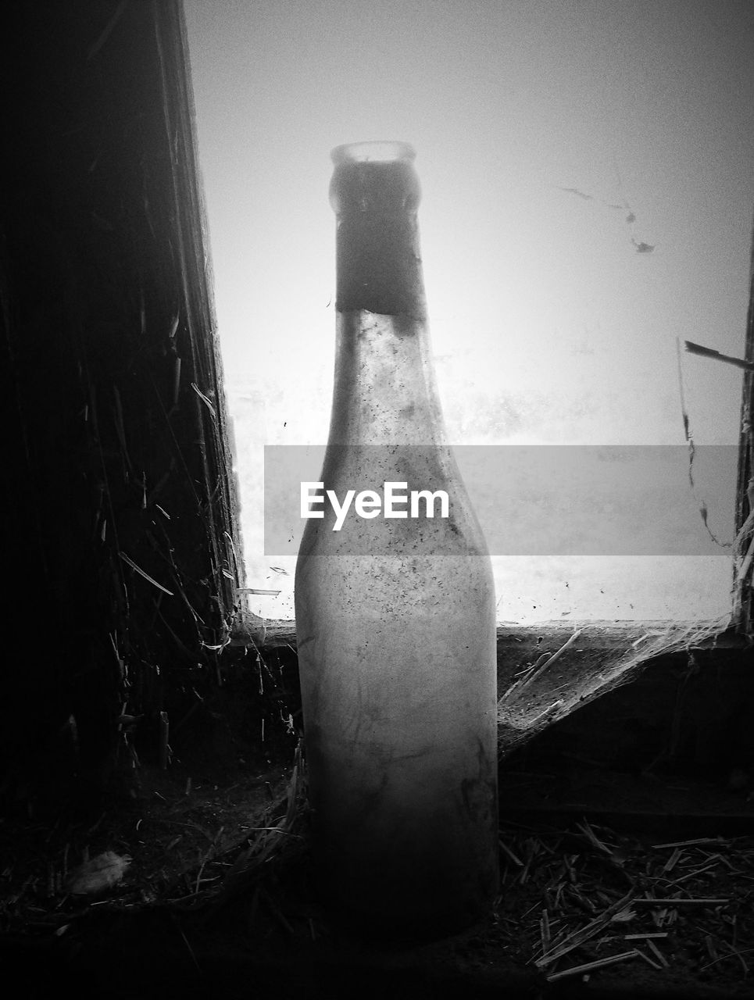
what length is the dusty bottle at x=397, y=599
Round it.
Answer:
Maybe 24 centimetres.
What is the longest measurement of the twig at x=585, y=932? Round it.
Answer:
Somewhere around 4 centimetres.
Judging by the image, how wide do you think the dusty bottle at x=397, y=599 is? Round it.
Answer:
6 centimetres wide.
Report the depth value at the dusty bottle at x=397, y=599. Round it.
Answer:
Looks like 30 centimetres.
